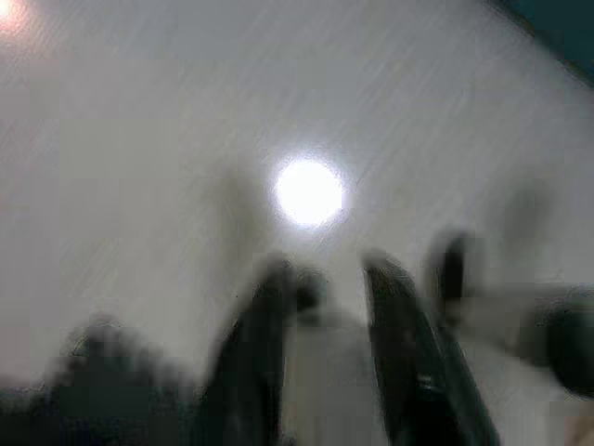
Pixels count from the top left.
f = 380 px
Q: Judging by depth only, is pixel (419, 212) nearer to the viewer than pixel (281, 319)?
A: no
Q: How much depth separates pixel (255, 351) from pixel (429, 208)? (in inches) Just the number.
A: 21.1
Q: depth of pixel (185, 134)
(in inches) Just the number.
A: 22.4
Q: Distance of pixel (251, 162) from camera < 30 inches?
A: yes
Q: Taking depth into account, what's the distance between pixel (326, 148) and pixel (419, 212)? (in inches) Just the number.
A: 7.1
